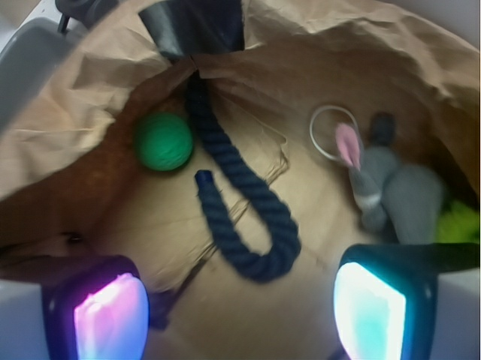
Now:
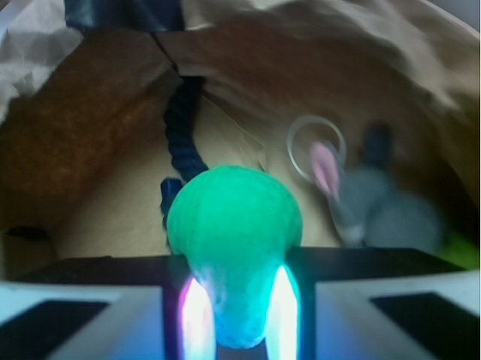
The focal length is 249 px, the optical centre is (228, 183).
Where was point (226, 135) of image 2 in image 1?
[246, 130]
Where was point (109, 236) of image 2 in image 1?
[148, 232]
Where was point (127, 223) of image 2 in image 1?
[164, 217]
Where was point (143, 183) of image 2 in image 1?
[174, 180]
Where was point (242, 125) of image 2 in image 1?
[259, 120]
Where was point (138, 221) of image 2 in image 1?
[175, 215]
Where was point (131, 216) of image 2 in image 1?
[167, 211]
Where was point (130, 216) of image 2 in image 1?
[166, 211]
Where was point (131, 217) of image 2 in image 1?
[168, 212]
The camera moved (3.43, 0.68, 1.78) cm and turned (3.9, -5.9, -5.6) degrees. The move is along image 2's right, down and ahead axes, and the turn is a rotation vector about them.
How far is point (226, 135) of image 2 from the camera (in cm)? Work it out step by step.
Same point in image 1: (246, 130)
Lens distortion: small
Corrected for the turn = (246, 130) rotated by (-3.9, 5.9, 5.6) degrees = (276, 150)
Disparity in x = 276 - 226 = 50 px
Pixels from centre = 276 - 228 = 48 px
Depth = (focal length * move right - pixels from centre * move ahead) / disparity = (249 * 3.43 - 48 * 1.78) / 50 = (854.07 - 85.44) / 50 = 768.63 / 50 = 15.4 cm
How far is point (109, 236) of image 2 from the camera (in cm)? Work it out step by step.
Same point in image 1: (148, 232)
Lens distortion: small
Corrected for the turn = (148, 232) rotated by (-3.9, 5.9, 5.6) degrees = (169, 241)
Disparity in x = 169 - 109 = 60 px
Pixels from centre = 169 - 228 = -59 px
Depth = (focal length * move right - pixels from centre * move ahead) / disparity = (249 * 3.43 - (-59) * 1.78) / 60 = (854.07 - (-105.02)) / 60 = 959.09 / 60 = 16.0 cm
